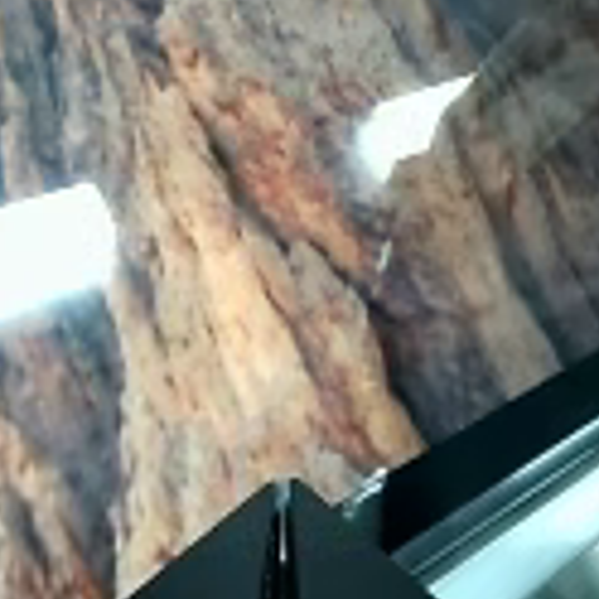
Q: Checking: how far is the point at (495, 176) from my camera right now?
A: 32.0 in.
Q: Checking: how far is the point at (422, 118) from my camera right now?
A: 31.0 in.
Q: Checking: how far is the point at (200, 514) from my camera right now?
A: 24.0 in.
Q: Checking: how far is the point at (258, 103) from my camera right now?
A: 28.1 in.
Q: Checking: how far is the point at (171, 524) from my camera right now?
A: 23.6 in.
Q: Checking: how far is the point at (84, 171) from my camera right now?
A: 24.9 in.
